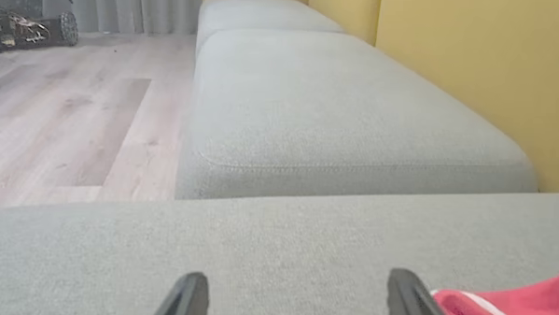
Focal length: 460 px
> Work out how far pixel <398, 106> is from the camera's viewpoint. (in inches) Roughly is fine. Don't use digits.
Thirty-two inches
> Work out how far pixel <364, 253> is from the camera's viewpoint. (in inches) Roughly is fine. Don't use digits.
Fourteen inches
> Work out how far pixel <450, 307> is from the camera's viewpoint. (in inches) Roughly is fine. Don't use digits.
Nine inches
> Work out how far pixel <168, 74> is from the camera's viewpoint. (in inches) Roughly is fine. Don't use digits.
One hundred one inches
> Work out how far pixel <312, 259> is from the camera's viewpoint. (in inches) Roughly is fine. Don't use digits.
Fourteen inches
